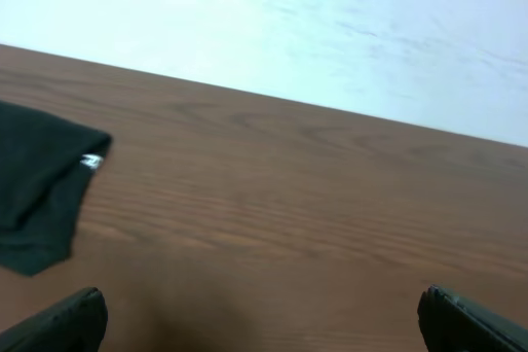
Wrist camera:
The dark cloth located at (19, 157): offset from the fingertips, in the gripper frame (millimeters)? Left by 221 mm, down by 36 mm and forward by 206 mm.
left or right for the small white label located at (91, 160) Left.
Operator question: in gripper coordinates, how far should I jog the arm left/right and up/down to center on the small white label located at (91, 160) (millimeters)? Left by 178 mm and down by 55 mm.
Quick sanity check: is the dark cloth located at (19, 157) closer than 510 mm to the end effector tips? Yes.
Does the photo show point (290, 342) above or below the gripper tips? Below.
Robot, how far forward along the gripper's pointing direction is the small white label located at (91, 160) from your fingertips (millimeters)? 248 mm.
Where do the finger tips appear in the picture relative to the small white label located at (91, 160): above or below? Below.
